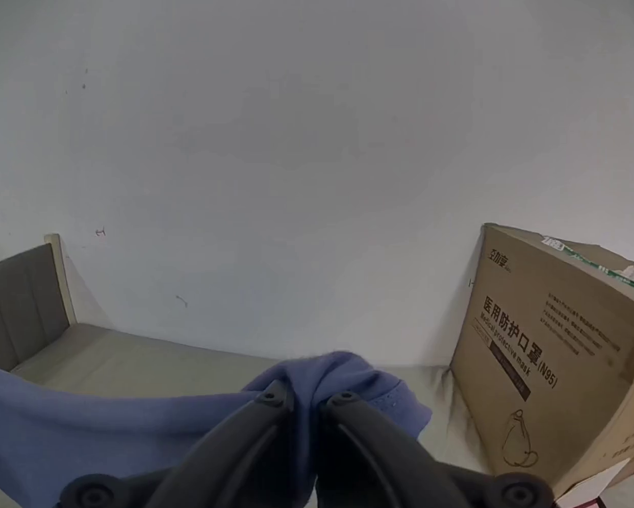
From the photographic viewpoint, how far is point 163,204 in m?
0.805

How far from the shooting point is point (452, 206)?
76.7cm

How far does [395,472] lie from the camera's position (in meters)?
0.054

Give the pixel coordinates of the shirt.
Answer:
(50, 421)

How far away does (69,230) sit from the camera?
2.764 ft

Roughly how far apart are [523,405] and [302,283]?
0.667 meters

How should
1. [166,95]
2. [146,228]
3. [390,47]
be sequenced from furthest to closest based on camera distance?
[146,228]
[166,95]
[390,47]

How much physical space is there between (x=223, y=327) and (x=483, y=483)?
3.089 ft

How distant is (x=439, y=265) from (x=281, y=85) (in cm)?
68.1

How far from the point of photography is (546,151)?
693 millimetres

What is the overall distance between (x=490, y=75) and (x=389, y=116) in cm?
35.5

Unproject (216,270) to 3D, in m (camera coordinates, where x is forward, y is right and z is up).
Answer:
(0.853, -0.308, -0.049)

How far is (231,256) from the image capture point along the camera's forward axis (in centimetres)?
83.8

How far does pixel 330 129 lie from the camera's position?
2.395 ft

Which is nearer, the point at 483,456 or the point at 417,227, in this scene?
the point at 483,456

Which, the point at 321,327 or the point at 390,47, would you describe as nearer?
the point at 390,47

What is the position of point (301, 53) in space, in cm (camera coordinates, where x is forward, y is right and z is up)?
(67.2, -3.7, 54.9)

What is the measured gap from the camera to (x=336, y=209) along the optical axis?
78.8cm

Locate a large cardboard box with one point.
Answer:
(577,362)
